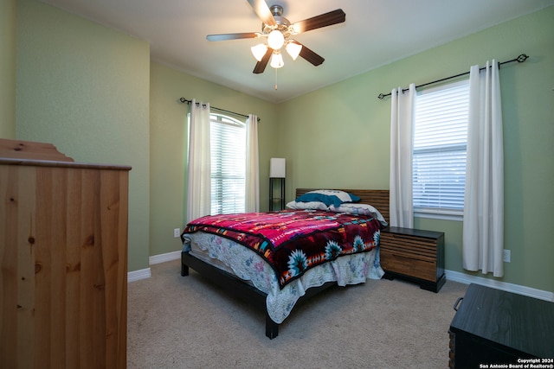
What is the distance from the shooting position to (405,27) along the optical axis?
2.47 metres

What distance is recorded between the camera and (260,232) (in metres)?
1.88

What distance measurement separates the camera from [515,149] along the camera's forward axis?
7.57 ft

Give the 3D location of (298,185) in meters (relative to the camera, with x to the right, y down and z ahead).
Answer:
(0.40, 0.02, 4.39)

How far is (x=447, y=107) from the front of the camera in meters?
2.70

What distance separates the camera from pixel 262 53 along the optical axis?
2219 mm

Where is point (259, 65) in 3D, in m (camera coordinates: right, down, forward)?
(-0.19, -1.27, 2.45)

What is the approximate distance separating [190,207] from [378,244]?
8.39 feet

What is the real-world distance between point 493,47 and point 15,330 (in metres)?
4.00

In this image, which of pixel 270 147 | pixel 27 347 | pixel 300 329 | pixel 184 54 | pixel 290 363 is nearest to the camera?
pixel 27 347

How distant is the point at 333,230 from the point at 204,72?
2955 mm

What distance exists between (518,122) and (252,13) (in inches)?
112

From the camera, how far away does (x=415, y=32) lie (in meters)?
2.55

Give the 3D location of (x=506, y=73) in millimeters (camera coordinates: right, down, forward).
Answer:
(2350, -1133, 2361)

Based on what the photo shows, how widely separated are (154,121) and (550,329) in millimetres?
3844

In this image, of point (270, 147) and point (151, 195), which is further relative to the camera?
point (270, 147)

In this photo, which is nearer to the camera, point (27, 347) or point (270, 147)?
point (27, 347)

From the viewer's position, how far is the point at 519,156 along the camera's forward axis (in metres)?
2.29

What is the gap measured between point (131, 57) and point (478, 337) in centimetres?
361

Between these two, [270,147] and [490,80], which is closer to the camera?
[490,80]

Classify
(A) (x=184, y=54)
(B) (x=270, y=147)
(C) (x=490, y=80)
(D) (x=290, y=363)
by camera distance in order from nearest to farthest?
(D) (x=290, y=363)
(C) (x=490, y=80)
(A) (x=184, y=54)
(B) (x=270, y=147)

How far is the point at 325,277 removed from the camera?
2.07 metres

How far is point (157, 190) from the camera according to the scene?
3.22 meters
